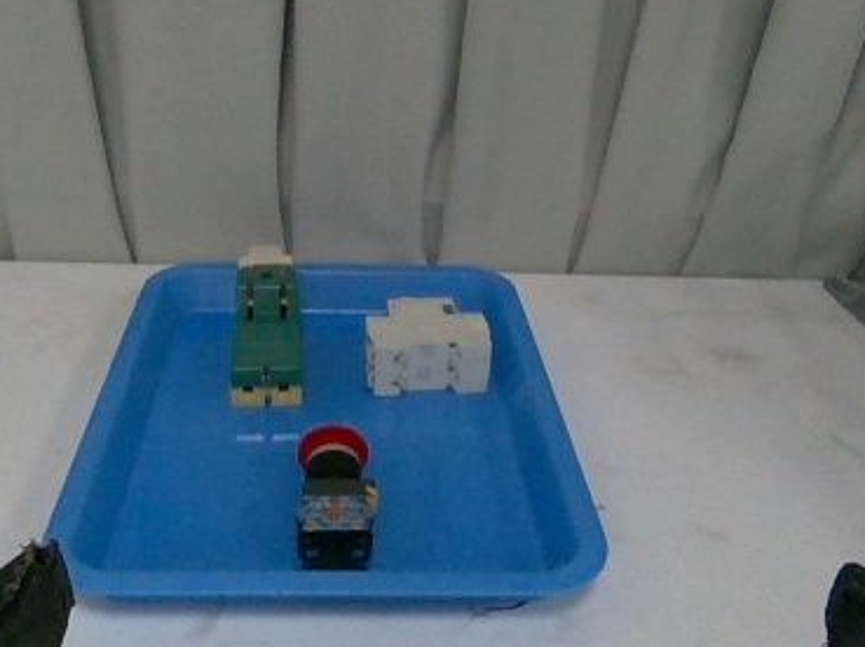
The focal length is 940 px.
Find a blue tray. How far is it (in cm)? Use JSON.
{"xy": [186, 484], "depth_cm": 52.3}
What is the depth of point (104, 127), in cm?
68.0
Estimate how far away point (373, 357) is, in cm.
59.1
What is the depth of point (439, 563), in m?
0.475
